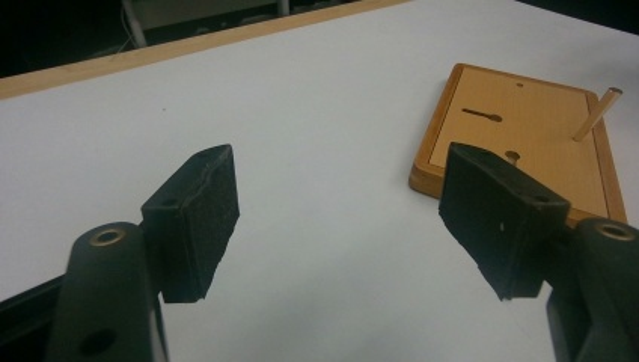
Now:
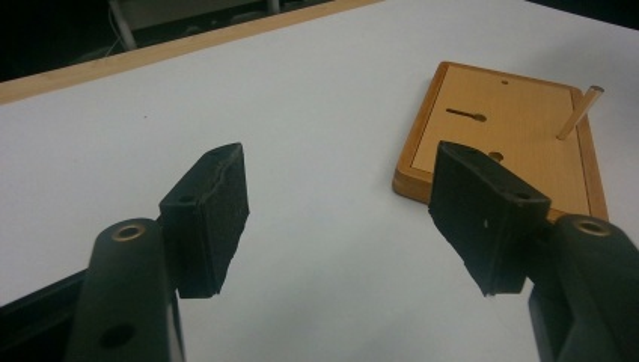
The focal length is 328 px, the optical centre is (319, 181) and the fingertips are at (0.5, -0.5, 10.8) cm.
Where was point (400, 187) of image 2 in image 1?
[417, 183]
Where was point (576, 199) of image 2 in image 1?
[594, 200]
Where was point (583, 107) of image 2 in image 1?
[600, 111]
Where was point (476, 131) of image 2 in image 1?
[492, 131]
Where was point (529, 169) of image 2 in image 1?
[546, 169]
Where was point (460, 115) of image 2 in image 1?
[476, 115]
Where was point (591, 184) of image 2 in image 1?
[608, 185]
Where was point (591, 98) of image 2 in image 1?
[608, 102]
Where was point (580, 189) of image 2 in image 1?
[598, 190]
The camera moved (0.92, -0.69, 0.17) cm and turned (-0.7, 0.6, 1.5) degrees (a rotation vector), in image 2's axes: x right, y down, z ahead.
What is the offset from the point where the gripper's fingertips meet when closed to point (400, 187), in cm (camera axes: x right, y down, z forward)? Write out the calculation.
Match in image 1: (417, 183)
Lens distortion: small
Without the rotation = (417, 183) rotated by (0.7, -0.6, -1.5) degrees = (413, 176)
Disparity in x = 413 - 400 = 13 px
Pixels from centre = 413 - 319 = 94 px
Depth = (focal length * move right - pixels from centre * move ahead) / disparity = (328 * 0.92 - 94 * 0.17) / 13 = (301.76 - 15.98) / 13 = 285.78 / 13 = 22.0 cm
Right of the camera = (x - centre x) * depth / focal length = (400 - 319) * 22.0 / 328 = 5.4 cm
Down from the camera = (y - centre y) * depth / focal length = (187 - 181) * 22.0 / 328 = 0.4 cm
Offset = (right, down, depth) - fingertips = (5.4, 0.4, 22.0) - (0.5, -0.5, 10.8) = (4.9, 0.9, 11.2) cm
Between the fingers? no
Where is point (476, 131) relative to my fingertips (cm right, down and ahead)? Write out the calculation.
Match in image 1: (492, 131)
Lens distortion: small
Without the rotation = (492, 131) rotated by (0.7, -0.6, -1.5) degrees = (487, 123)
Disparity in x = 487 - 476 = 11 px
Pixels from centre = 487 - 319 = 168 px
Depth = (focal length * move right - pixels from centre * move ahead) / disparity = (328 * 0.92 - 168 * 0.17) / 11 = (301.76 - 28.56) / 11 = 273.2 / 11 = 24.8 cm
Right of the camera = (x - centre x) * depth / focal length = (476 - 319) * 24.8 / 328 = 11.9 cm
Down from the camera = (y - centre y) * depth / focal length = (131 - 181) * 24.8 / 328 = -3.8 cm
Offset = (right, down, depth) - fingertips = (11.9, -3.8, 24.8) - (0.5, -0.5, 10.8) = (11.4, -3.3, 14.0) cm
Between the fingers? no
